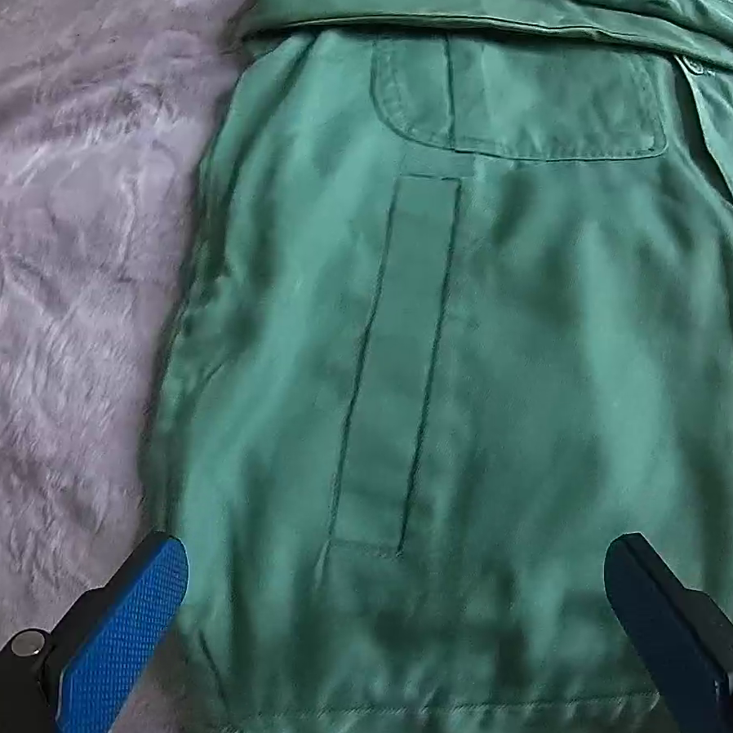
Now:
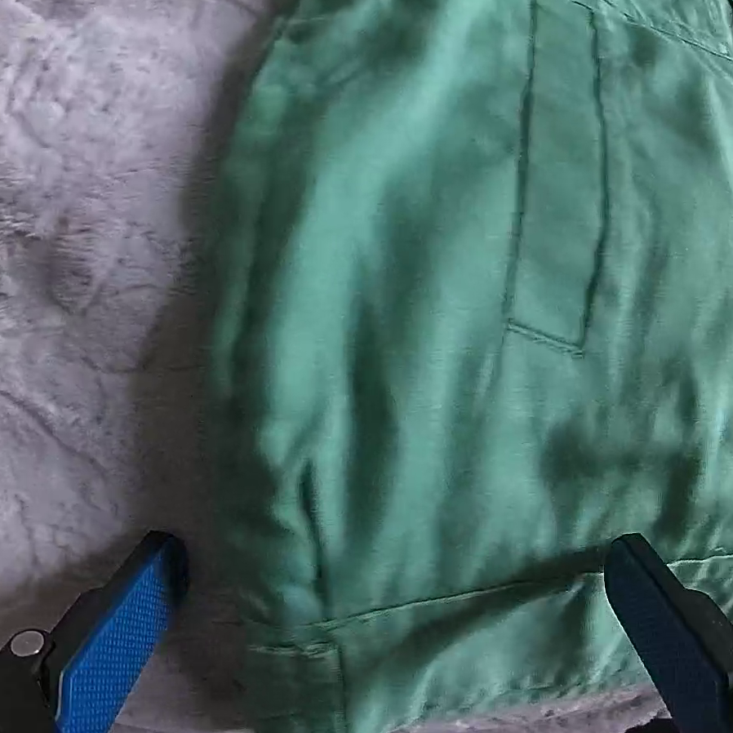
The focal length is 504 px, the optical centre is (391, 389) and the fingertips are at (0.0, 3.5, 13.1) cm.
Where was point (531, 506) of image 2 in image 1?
[365, 662]
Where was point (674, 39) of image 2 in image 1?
[569, 167]
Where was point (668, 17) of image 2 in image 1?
[578, 129]
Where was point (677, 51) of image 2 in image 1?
[554, 196]
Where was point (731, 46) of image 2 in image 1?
[668, 128]
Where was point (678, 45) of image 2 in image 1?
[568, 177]
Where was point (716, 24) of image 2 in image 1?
[649, 106]
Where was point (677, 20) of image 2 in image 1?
[590, 128]
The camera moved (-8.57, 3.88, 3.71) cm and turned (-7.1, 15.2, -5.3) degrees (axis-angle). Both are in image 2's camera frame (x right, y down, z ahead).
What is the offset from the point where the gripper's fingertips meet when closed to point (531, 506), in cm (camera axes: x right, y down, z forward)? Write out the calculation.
Match in image 1: (365, 662)
Lens distortion: significant, but it mostly cancels in the depth
Without the rotation = (365, 662) rotated by (7.1, -15.2, 5.3) degrees = (209, 589)
Parallax in x = 209 − 531 = -322 px
Pixels from centre = 209 − 391 = -182 px
Depth = (focal length × move right − pixels from centre × move ahead) / parallax = (504 × (-8.57) − (-182) × 3.71) / (-322) = (-4319.28 − (-675.22)) / (-322) = -3644.06 / (-322) = 11.3 cm
Right of the camera ≈ 3.3 cm
Down from the camera ≈ 2.8 cm
From the fingertips = (right, down, depth) − fingertips = (3.3, 2.8, 11.3) − (0.0, 3.5, 13.1) = (3.3, -0.7, -1.8) cm
Between the fingers? maybe
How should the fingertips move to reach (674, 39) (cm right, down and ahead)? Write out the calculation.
Match in image 1: (569, 167)
Lens distortion: too large to triangulate
Estimated depth ≈ 13.8 cm
Right of the camera ≈ 11.1 cm
Down from the camera ≈ -13.7 cm
From the fingertips = (right, down, depth) − fingertips = (11.1, -13.7, 13.8) − (0.0, 3.5, 13.1) = (11.1, -17.2, 0.7) cm
Between the fingers? no
